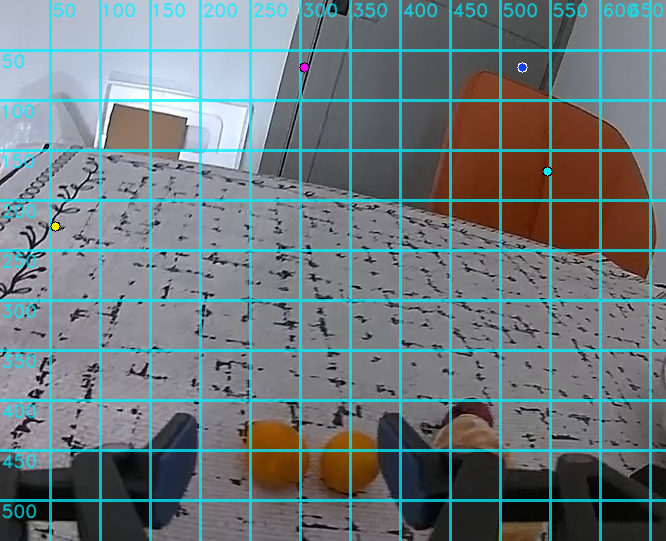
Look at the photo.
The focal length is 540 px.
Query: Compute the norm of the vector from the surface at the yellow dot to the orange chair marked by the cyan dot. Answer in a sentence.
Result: The distance from the surface at the yellow dot to the orange chair marked by the cyan dot is 30.0 inches.
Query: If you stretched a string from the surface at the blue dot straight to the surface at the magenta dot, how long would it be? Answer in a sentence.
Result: As the crow flies, the surface at the blue dot to the surface at the magenta dot is 29.2 inches.
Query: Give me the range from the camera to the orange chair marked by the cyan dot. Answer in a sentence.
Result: From the look of it, the orange chair marked by the cyan dot is 32.7 inches from the camera.
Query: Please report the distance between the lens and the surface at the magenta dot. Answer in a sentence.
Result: From the look of it, the surface at the magenta dot is 62.0 inches from the camera.
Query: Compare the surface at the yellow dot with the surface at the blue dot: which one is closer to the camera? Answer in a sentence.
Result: Of the surface at the blue dot and the surface at the yellow dot, the one nearer the lens is the surface at the yellow dot.
